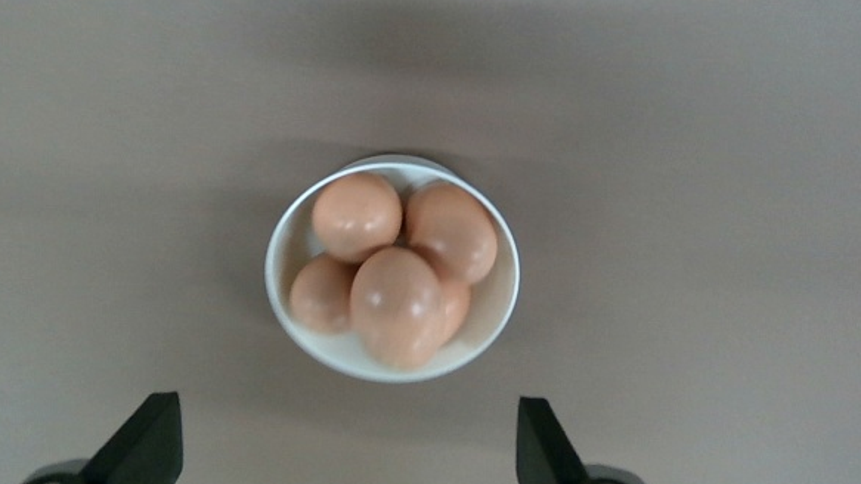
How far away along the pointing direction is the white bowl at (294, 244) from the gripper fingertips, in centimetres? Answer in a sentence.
Looking down the gripper's axis, the fingertips are behind the white bowl at (294, 244) by 12.2 cm.
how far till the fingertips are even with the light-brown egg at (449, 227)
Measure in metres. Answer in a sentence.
Measured along the approach axis, the fingertips are short of the light-brown egg at (449, 227) by 0.099 m.
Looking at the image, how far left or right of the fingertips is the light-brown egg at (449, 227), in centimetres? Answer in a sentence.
The lateral move that lines the hand up with the light-brown egg at (449, 227) is 3.8 cm to the right.
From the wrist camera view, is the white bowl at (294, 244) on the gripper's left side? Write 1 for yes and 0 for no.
1
